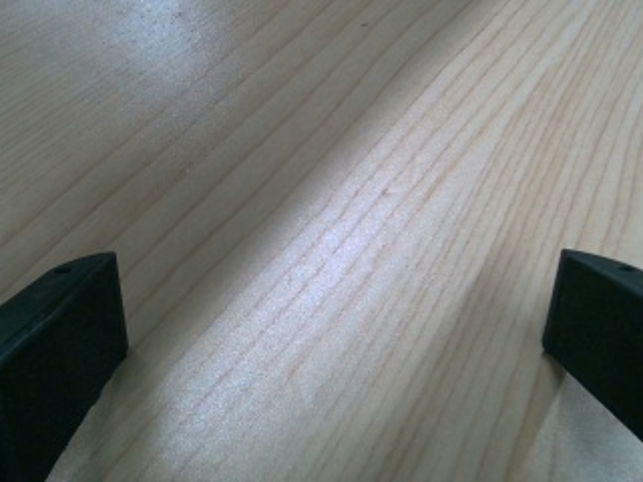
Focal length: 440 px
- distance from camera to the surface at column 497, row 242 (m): 0.137
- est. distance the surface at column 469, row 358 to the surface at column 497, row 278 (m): 0.026
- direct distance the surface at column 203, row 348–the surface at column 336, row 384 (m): 0.037
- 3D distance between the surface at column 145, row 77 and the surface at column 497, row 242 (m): 0.136
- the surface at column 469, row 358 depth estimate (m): 0.121
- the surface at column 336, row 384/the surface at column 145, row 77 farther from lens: surface at column 145, row 77
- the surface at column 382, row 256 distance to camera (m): 0.133
